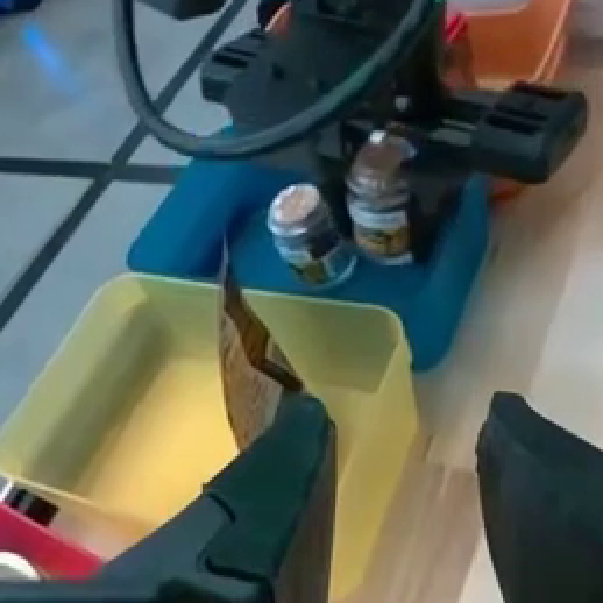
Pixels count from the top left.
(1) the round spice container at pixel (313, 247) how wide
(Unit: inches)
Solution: Probably around 1.4 in.
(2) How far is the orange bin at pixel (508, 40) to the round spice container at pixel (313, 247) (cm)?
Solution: Just about 21.4 cm.
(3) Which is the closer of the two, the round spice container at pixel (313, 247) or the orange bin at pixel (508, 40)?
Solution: The round spice container is closer to the camera.
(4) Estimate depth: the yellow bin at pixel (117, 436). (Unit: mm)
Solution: The depth is 448 mm.
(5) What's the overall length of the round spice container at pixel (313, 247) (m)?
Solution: About 0.066 m.
